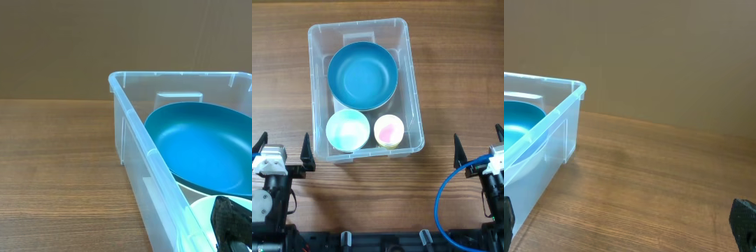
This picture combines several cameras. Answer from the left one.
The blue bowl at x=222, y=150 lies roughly 34.7 cm from the fingertips.
